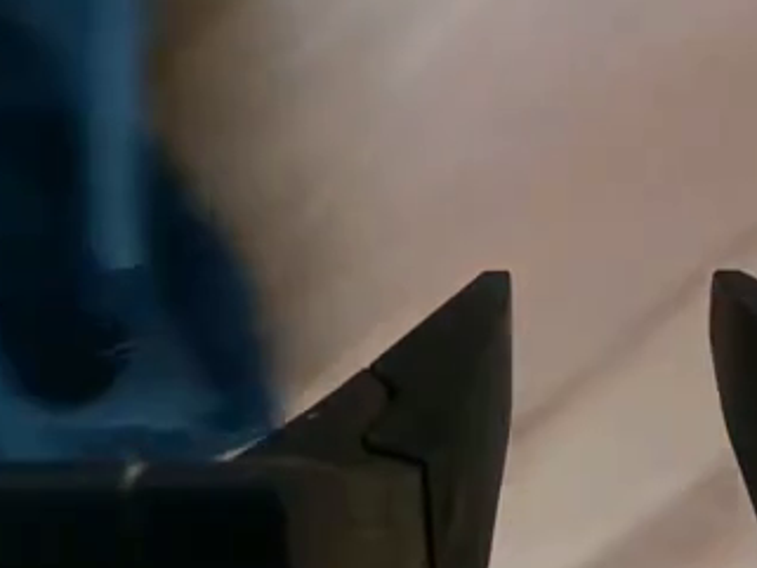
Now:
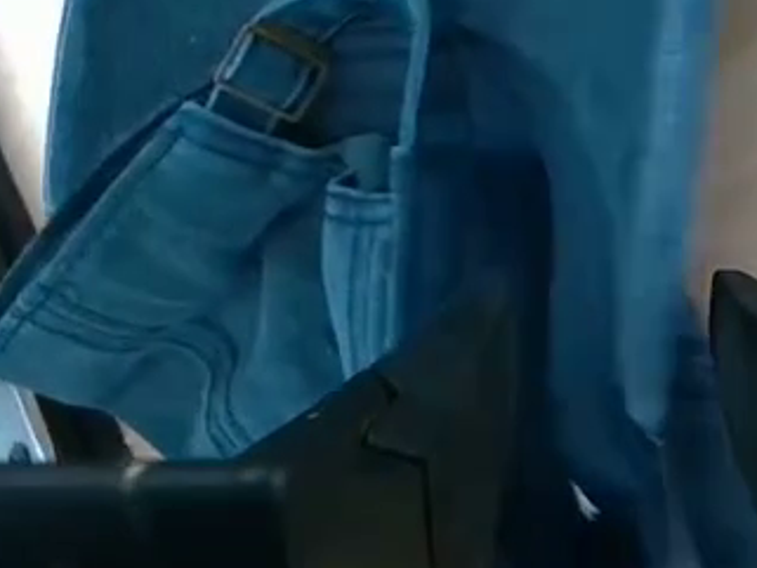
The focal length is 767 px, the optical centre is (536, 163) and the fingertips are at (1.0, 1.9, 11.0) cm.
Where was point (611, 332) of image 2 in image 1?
[83, 211]
